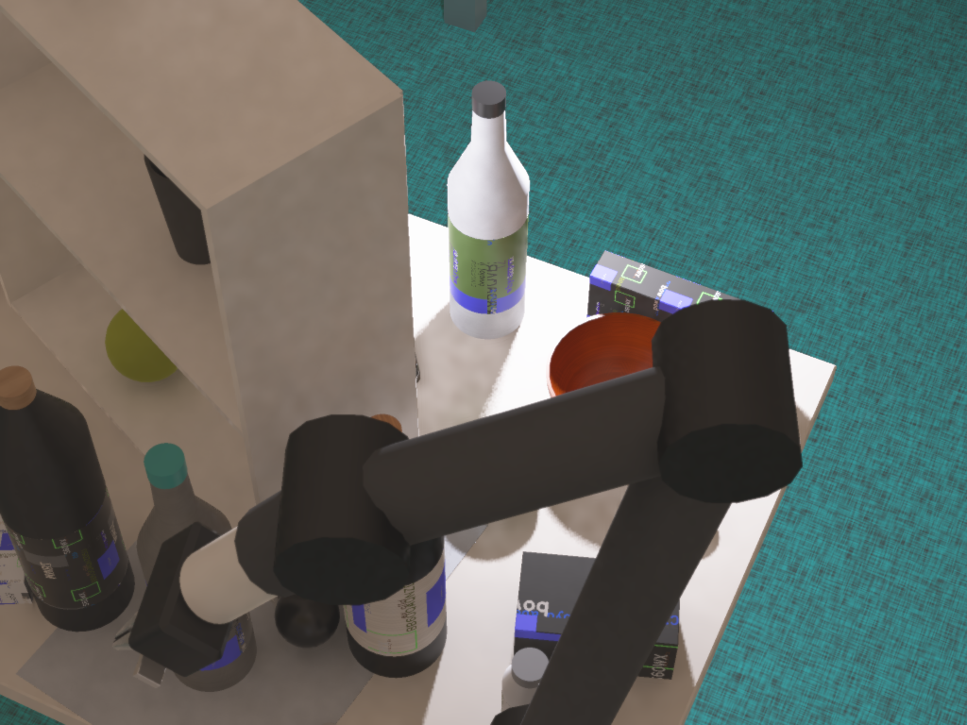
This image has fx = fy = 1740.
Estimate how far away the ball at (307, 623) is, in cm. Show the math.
Real size ≈ 5.3 cm
Endpoints: (275, 615), (335, 630)
Apparent size = √((335 − 275)² + (630 − 615)²) = 62 px
Distance = focal length × real size / apparent size = 1740 × 5.3 / 62 = 148.7 cm
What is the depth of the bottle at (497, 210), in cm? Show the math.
Real size ≈ 7.4 cm
Endpoints: (448, 210), (528, 210)
Apparent size = 528 − 448 = 80 px
Distance = focal length × real size / apparent size = 1740 × 7.4 / 80 = 160.9 cm
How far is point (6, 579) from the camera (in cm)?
152.8
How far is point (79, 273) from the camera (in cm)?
177.7
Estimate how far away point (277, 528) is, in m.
0.99
